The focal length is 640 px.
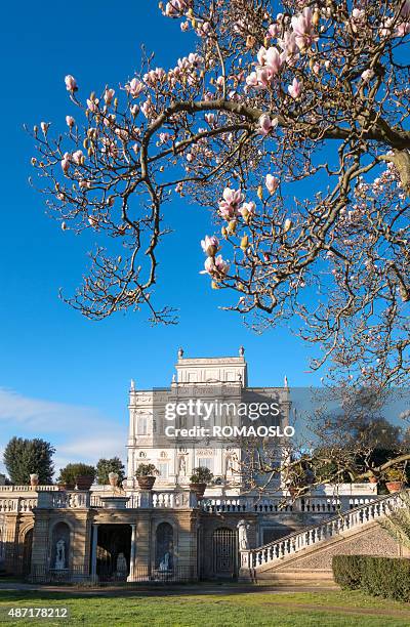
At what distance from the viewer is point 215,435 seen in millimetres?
78062

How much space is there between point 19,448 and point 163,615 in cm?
4225

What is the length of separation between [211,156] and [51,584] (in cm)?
1601

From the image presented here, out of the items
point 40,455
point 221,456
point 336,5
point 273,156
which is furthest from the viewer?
point 221,456

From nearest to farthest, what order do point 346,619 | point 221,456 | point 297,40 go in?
point 297,40
point 346,619
point 221,456

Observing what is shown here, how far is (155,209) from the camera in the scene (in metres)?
7.28

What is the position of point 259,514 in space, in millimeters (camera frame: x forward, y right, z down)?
(23516, 2005, 7364)

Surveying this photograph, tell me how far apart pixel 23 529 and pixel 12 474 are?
28.4m

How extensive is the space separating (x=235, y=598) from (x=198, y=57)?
12634 millimetres

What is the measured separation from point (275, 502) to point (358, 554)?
17.7 feet

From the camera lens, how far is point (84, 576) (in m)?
20.8

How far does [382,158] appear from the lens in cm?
686

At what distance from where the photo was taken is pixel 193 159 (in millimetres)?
9133

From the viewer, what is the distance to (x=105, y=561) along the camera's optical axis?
81.8 ft

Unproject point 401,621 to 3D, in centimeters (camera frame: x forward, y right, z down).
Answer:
(1163, 355, 557)

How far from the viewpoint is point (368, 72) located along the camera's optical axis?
240 inches

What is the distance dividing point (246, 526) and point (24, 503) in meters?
9.15

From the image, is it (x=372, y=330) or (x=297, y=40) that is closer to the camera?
(x=297, y=40)

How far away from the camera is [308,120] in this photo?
713 centimetres

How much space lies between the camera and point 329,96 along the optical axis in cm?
648

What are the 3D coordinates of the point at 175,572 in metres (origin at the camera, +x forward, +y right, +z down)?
(20.80, -0.94, 8.37)

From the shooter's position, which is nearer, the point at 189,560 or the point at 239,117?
the point at 239,117

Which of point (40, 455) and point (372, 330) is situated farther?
point (40, 455)
